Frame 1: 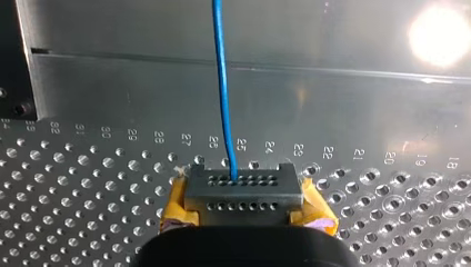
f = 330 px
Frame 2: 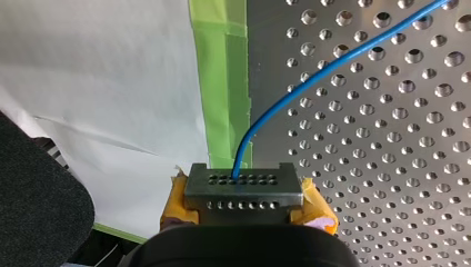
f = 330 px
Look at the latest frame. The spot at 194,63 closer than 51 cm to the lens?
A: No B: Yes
B
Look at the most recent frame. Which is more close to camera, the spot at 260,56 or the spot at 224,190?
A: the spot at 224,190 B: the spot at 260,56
A
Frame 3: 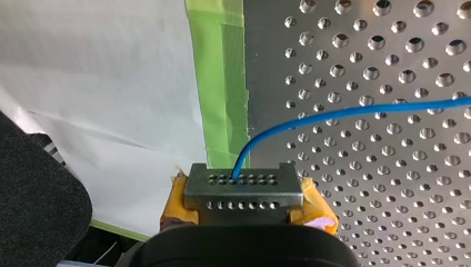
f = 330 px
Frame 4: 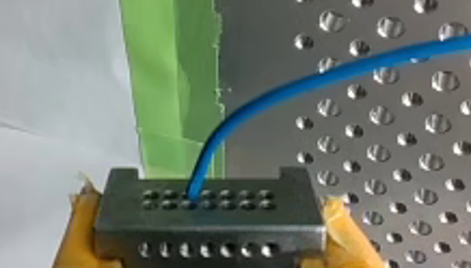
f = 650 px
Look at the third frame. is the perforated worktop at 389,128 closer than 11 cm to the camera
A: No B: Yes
A
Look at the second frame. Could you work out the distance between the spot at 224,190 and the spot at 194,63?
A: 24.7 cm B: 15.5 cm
B
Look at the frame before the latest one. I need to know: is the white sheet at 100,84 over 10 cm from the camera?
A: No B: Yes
B
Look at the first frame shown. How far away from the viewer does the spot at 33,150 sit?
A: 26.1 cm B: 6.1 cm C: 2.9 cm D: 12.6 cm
A
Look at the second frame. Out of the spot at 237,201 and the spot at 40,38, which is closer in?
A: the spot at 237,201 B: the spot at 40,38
A
